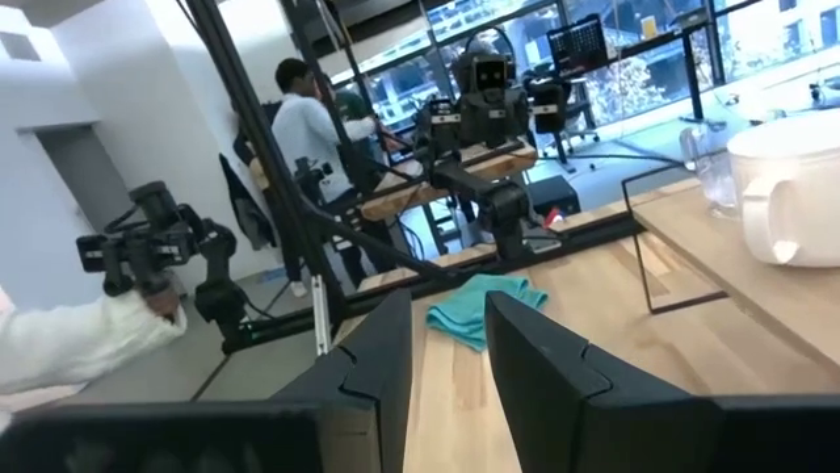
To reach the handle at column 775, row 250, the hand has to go right.
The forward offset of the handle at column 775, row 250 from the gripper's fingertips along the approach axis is 16 centimeters.
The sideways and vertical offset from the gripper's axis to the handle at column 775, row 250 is 22 centimeters right and 5 centimeters down.
